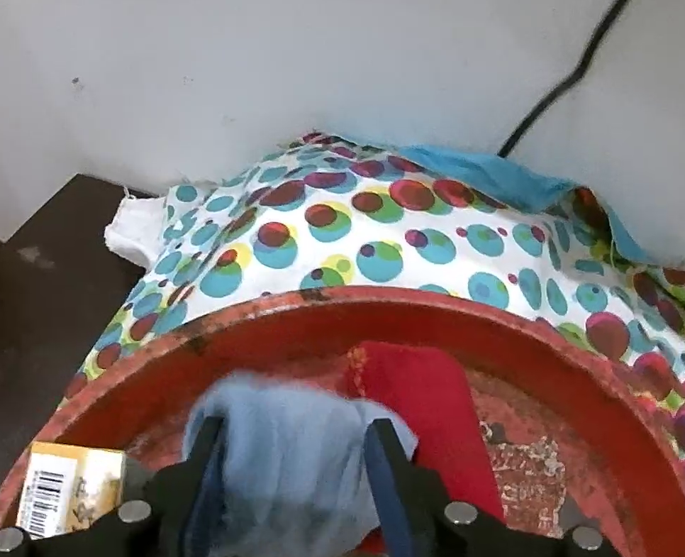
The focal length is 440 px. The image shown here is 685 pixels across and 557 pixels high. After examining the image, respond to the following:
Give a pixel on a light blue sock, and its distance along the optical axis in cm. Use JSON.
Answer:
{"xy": [297, 490], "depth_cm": 10.7}

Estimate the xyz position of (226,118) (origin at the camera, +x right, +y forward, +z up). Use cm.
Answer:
(-10.7, 38.5, 15.3)

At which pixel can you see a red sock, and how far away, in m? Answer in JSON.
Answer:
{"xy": [418, 391], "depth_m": 0.146}

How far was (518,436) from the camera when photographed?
0.198m

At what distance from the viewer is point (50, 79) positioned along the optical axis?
41.5 cm

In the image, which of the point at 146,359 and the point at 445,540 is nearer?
the point at 445,540

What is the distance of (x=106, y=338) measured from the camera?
262 millimetres

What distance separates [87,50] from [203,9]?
174mm

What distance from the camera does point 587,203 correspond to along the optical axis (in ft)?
0.957

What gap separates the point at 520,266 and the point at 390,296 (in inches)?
3.82

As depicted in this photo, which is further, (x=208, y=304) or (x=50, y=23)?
(x=50, y=23)

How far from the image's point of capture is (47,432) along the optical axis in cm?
13.1

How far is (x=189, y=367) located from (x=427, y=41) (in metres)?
0.260

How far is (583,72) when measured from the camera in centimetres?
23.8

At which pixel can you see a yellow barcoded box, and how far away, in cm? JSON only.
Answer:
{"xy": [70, 487], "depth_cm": 8.0}

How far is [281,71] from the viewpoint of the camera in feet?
1.079

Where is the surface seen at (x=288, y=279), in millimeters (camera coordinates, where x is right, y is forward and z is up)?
(-28, 227, 0)

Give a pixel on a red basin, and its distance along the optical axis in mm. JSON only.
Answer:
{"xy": [446, 313], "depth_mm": 196}

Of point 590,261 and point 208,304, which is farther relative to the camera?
point 590,261

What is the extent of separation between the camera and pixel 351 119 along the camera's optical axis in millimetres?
341

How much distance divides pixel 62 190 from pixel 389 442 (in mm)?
570
